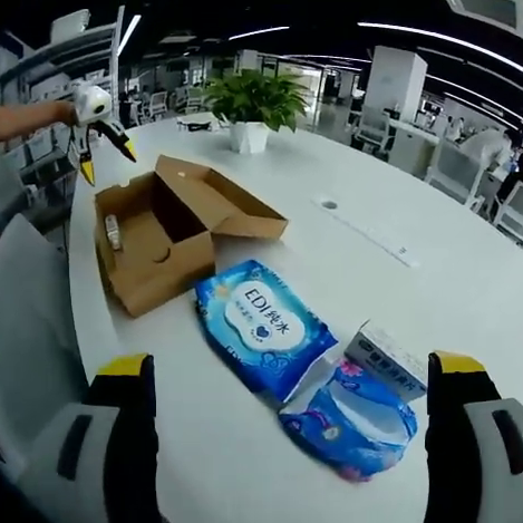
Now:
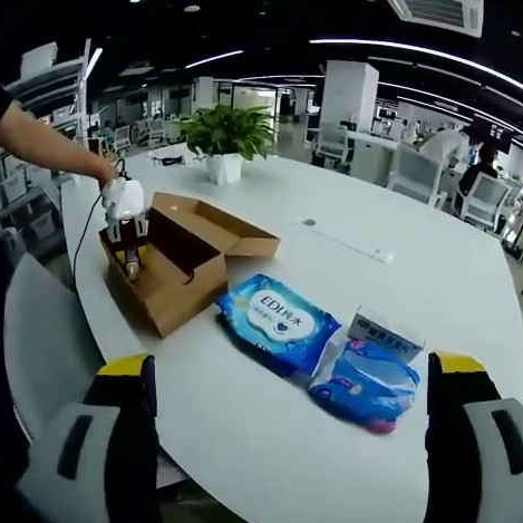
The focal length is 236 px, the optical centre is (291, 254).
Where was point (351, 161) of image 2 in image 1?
[390, 149]
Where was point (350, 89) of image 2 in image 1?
[397, 78]
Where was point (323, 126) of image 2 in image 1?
[365, 110]
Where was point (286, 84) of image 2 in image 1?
[332, 65]
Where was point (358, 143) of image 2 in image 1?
[399, 132]
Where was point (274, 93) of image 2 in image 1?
[320, 73]
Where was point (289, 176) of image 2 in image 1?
[319, 154]
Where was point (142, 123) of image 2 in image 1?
[181, 90]
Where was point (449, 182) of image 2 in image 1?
[488, 187]
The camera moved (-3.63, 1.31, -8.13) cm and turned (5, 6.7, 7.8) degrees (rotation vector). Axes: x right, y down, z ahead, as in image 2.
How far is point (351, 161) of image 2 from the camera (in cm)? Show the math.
Match in image 1: (390, 149)
Lens distortion: too large to triangulate
Depth by eye ~ 311.7 cm
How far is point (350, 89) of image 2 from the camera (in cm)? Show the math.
Match in image 1: (397, 78)
Lens distortion: too large to triangulate
Depth by eye ~ 435.8 cm
